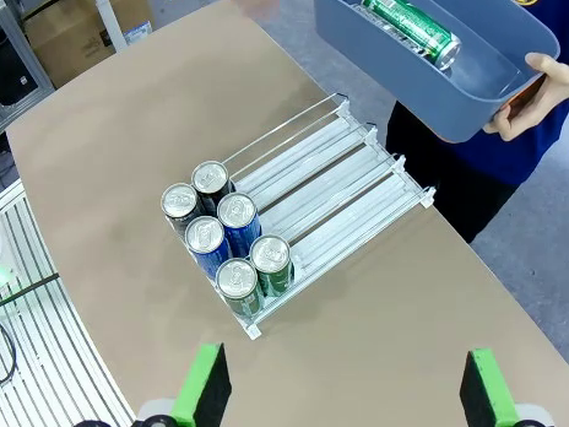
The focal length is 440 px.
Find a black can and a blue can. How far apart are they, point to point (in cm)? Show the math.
Black can: at (211, 180), depth ~ 59.6 cm
Blue can: at (206, 241), depth ~ 54.6 cm
Offset across the image ~ 8.3 cm
Depth offset = 59.6 - 54.6 = 5.0 cm
Straight-line distance = sqrt(offset across the image**2 + depth offset**2) = sqrt(8.3**2 + 5.0**2) = 9.7 cm
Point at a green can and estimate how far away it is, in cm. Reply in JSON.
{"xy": [440, 44], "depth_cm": 48.1}
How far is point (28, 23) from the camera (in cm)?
151.3
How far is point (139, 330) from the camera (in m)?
0.631
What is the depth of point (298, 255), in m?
0.690
